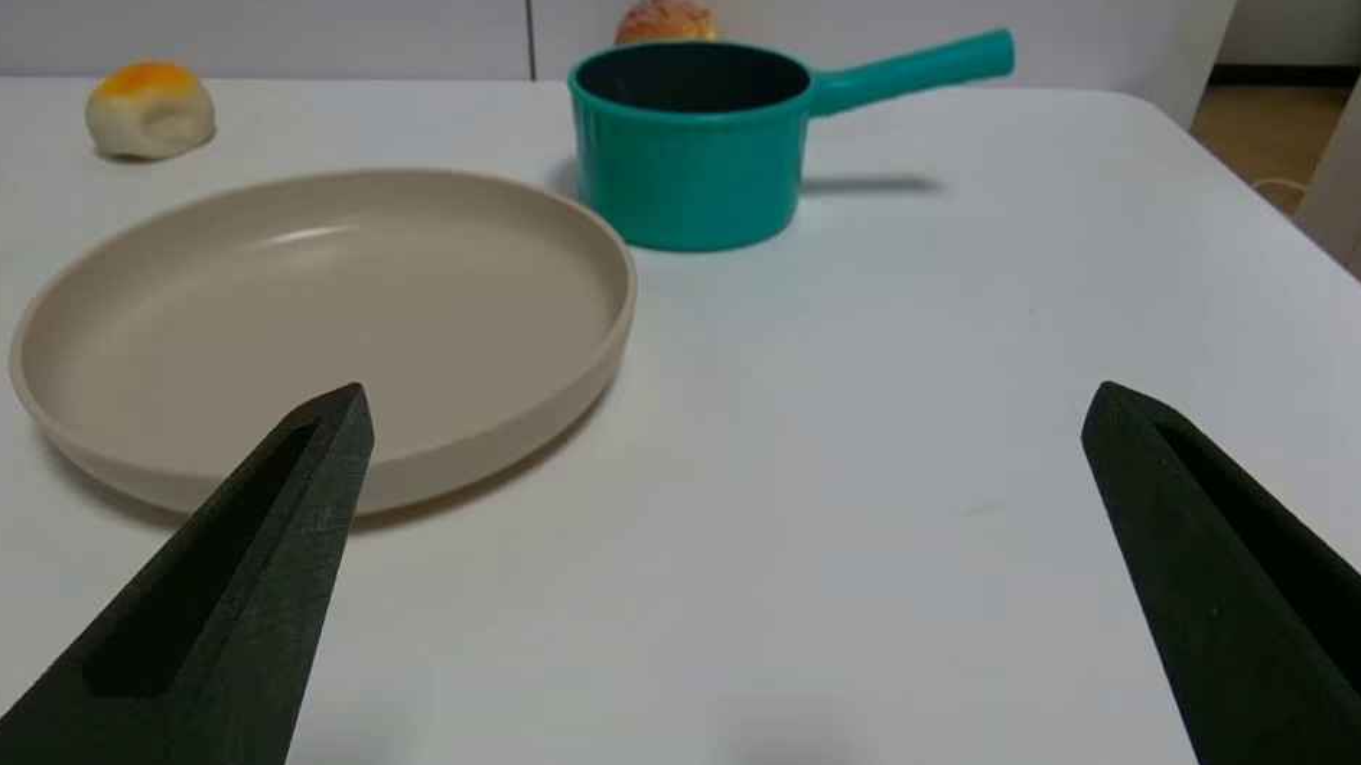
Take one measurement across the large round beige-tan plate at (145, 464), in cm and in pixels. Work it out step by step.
Actual span ~ 20.1 cm
Edge pixels: (12, 343), (625, 343)
Apparent span = 625 - 12 = 613 px
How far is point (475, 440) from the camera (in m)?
0.27
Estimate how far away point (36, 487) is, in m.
0.30
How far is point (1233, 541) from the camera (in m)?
0.09
